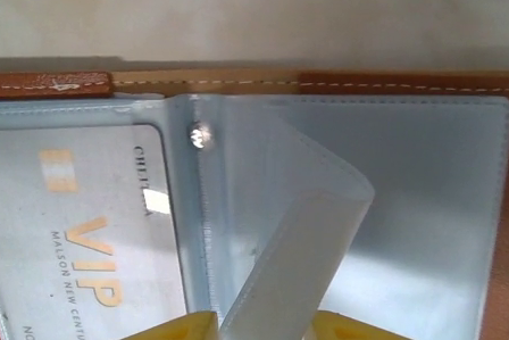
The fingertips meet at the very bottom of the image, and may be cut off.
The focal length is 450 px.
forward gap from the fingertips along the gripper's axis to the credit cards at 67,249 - 2.7 centimeters
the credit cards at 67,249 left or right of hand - left
